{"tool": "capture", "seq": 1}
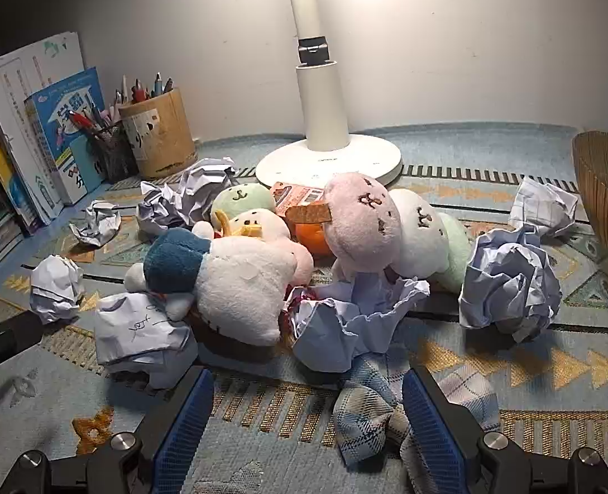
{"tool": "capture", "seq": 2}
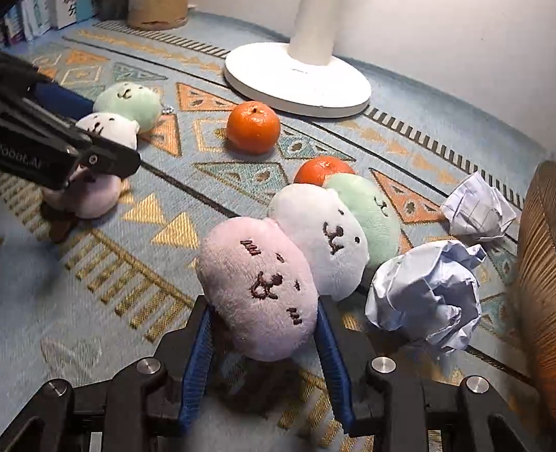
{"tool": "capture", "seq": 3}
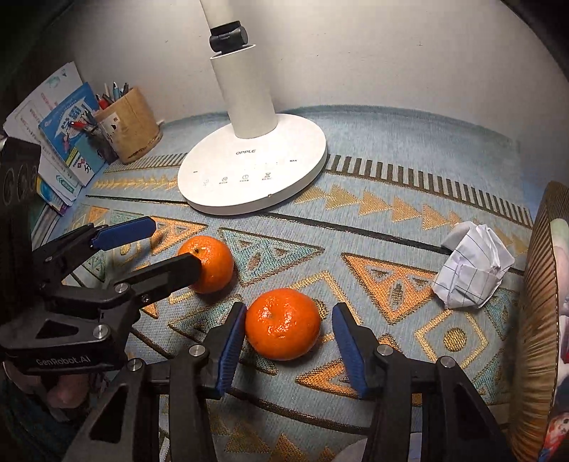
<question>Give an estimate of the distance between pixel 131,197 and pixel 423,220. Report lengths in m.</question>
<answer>~0.336 m</answer>
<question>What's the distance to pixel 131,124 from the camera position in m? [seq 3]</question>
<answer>~0.241 m</answer>
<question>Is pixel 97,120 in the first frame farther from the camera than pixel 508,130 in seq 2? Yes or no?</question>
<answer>Yes</answer>
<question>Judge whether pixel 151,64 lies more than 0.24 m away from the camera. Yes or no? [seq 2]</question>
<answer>Yes</answer>
